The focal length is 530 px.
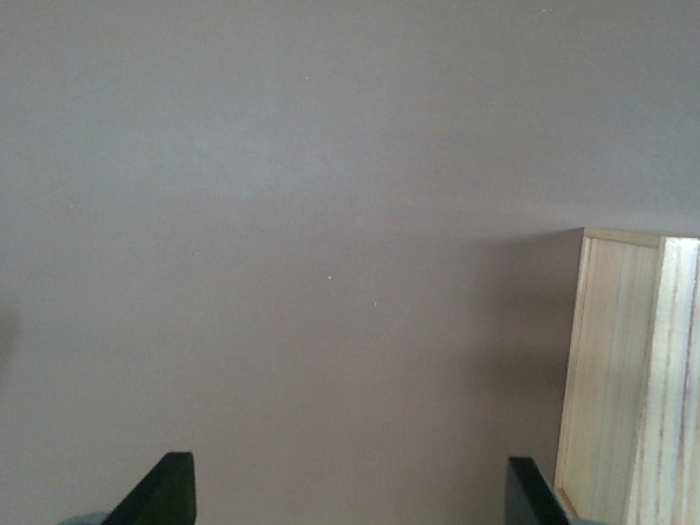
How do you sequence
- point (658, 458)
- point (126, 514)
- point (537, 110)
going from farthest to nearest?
1. point (537, 110)
2. point (658, 458)
3. point (126, 514)

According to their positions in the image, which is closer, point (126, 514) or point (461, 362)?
point (126, 514)

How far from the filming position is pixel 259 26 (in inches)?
25.52

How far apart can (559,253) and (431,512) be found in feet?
1.23

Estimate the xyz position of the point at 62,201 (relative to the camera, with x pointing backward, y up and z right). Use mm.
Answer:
(-693, 76, -362)

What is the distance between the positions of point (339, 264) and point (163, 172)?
246 mm

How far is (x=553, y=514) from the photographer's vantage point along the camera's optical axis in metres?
0.11

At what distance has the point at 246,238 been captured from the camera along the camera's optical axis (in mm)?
672

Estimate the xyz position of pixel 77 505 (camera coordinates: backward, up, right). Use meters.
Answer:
(-0.728, -0.332, -0.372)

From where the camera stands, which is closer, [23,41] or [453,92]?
[453,92]

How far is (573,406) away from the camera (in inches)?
24.38

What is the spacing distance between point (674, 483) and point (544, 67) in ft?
1.52

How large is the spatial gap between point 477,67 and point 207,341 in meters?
0.47

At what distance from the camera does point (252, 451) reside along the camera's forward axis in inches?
27.41

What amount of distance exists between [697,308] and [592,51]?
1.126 feet

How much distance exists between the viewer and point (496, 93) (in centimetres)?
62.5

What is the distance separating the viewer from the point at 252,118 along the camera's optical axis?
2.160 feet

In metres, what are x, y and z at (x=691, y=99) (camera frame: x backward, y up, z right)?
(-0.602, 0.192, 0.401)

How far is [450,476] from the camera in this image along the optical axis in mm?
671

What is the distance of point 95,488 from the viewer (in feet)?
2.37

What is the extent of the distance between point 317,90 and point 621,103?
0.36 m

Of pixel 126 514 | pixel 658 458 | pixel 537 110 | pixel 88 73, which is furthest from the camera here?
pixel 88 73
